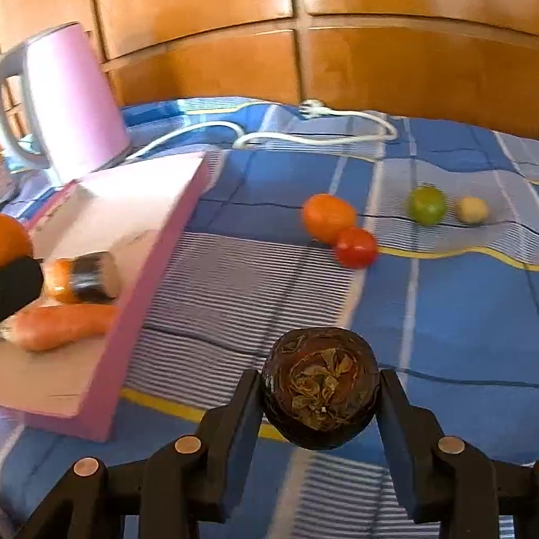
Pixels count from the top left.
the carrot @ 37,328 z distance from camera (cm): 18
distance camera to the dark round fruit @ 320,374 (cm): 11
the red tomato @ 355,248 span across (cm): 3
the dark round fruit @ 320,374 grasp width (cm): 4
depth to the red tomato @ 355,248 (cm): 23
